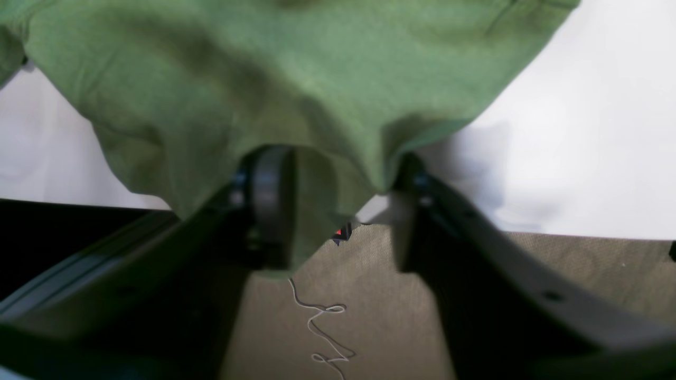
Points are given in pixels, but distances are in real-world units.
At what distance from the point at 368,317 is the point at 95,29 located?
1.128 metres

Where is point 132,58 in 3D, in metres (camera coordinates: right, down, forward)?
(-0.079, -0.050, 0.109)

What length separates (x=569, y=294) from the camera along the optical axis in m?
0.052

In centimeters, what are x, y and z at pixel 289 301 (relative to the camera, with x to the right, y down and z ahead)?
(-19.4, 43.8, 114.4)

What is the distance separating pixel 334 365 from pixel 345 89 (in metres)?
1.394

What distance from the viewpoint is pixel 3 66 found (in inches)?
5.43

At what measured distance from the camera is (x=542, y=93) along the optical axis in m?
0.095

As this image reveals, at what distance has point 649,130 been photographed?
0.091 meters

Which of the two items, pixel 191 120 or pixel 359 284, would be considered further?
pixel 359 284

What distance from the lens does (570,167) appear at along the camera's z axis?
102 millimetres

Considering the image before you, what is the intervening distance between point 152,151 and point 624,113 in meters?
0.174

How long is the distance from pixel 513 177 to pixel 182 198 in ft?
0.439

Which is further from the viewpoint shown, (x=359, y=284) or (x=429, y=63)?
(x=359, y=284)

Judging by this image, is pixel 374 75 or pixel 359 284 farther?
pixel 359 284

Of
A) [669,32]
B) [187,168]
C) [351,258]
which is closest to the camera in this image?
[669,32]

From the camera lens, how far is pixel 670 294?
29.94 inches

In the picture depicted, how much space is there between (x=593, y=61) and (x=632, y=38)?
11 millimetres

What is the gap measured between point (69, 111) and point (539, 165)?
222mm

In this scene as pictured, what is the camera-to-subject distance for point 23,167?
0.181 m

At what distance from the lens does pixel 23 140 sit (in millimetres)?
170

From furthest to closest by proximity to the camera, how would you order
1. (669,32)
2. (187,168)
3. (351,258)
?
(351,258), (187,168), (669,32)

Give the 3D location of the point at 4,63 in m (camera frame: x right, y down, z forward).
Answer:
(-0.161, -0.061, 0.135)

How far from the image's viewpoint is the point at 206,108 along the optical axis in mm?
112
